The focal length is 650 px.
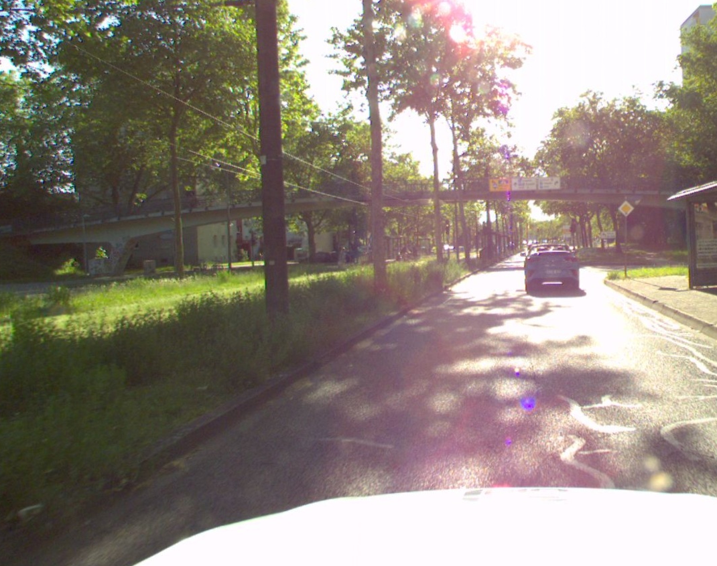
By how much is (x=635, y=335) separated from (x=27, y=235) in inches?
2220

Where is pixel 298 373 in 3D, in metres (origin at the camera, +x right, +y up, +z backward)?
(-0.58, -1.00, -7.77)

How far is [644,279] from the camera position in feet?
63.7

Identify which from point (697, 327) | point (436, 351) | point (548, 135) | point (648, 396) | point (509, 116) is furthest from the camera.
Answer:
point (548, 135)

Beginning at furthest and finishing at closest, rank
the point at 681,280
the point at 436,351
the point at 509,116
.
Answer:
1. the point at 509,116
2. the point at 681,280
3. the point at 436,351

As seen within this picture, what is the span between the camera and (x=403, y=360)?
8709 millimetres

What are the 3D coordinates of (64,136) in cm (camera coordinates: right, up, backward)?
(-2294, 1198, -5939)

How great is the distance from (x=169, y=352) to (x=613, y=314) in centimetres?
854

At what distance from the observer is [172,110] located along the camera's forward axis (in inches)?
1306

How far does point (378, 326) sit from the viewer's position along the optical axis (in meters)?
12.0

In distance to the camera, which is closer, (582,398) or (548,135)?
(582,398)

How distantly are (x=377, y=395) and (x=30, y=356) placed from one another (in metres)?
3.19

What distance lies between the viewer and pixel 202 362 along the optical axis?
8.66m

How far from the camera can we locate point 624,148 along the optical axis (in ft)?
177

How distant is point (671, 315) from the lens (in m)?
11.8

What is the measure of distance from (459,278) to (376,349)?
17.2 meters

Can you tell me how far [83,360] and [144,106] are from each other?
21545mm

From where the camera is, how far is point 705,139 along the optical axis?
49.9 meters

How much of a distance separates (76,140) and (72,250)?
40.8ft

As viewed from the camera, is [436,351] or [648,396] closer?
[648,396]

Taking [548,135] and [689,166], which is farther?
[548,135]

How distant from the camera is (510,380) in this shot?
6965 millimetres

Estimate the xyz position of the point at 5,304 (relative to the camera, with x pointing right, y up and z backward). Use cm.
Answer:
(-865, -46, -1922)
